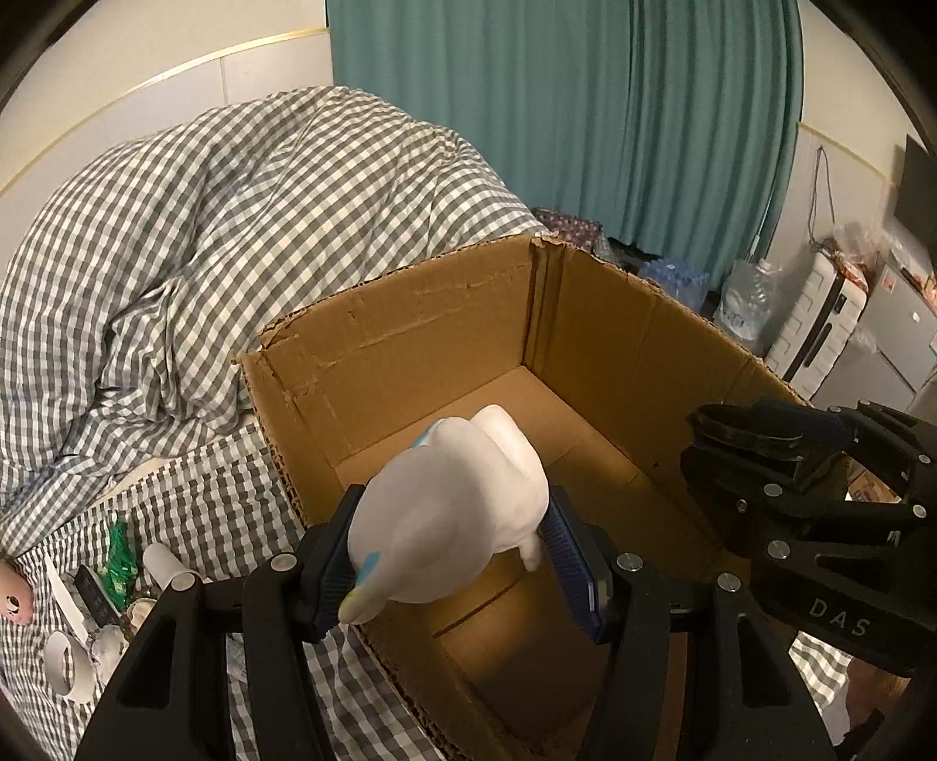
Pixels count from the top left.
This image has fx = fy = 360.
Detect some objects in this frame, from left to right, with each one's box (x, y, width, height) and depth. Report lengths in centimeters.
brown cardboard box: [241, 236, 555, 525]; 26.1 cm
clear plastic bottle: [713, 259, 65, 94]; 109.6 cm

